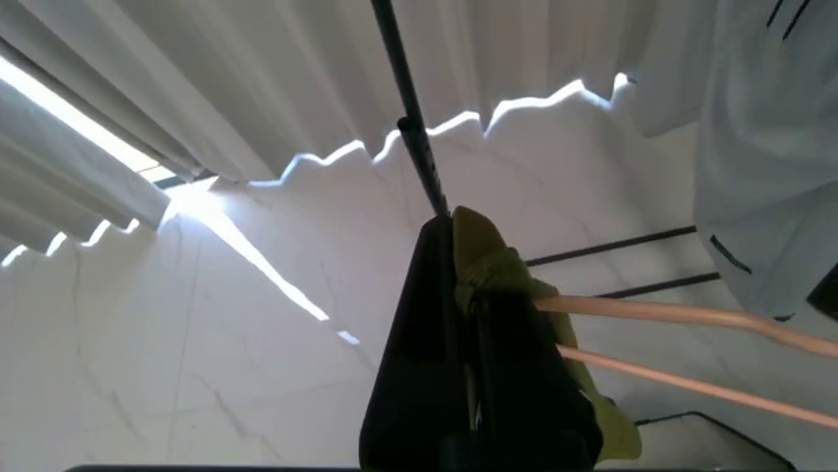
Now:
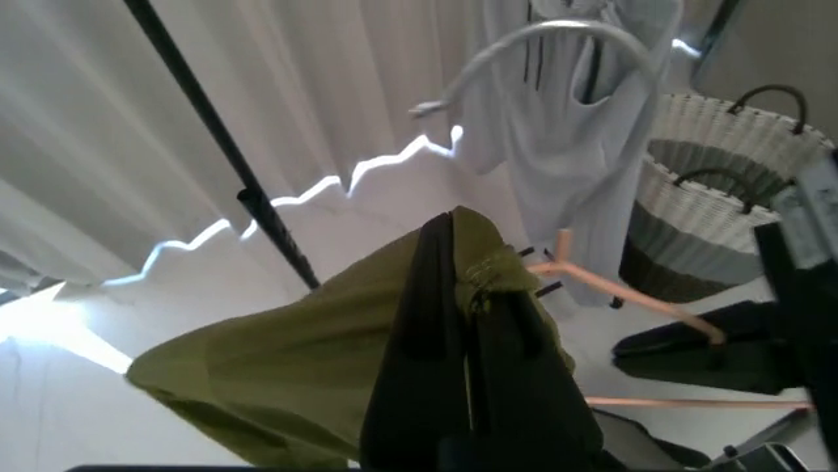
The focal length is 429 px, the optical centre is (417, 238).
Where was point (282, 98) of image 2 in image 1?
[438, 21]
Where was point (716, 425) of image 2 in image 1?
out of view
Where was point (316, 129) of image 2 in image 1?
[466, 59]
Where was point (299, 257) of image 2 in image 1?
[440, 196]
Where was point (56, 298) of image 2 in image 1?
[211, 189]
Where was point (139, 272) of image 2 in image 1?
[278, 178]
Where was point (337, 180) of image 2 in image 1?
[476, 116]
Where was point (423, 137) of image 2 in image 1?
[579, 81]
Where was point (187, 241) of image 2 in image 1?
[323, 157]
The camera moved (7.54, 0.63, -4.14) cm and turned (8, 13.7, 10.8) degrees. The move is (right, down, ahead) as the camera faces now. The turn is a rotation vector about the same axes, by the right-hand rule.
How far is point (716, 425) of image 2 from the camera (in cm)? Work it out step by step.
Match in image 1: out of view, so can't triangulate
Depth by eye ≈ 104.8 cm
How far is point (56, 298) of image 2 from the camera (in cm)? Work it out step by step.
Match in image 1: (211, 189)
Lens distortion: small
With the camera's turn undone = (211, 189) rotated by (-8, -13.7, -10.8) degrees = (65, 303)
Parallax in x = 65 - 56 = 9 px, too small to triangulate
Depth by eye ≈ 148.1 cm
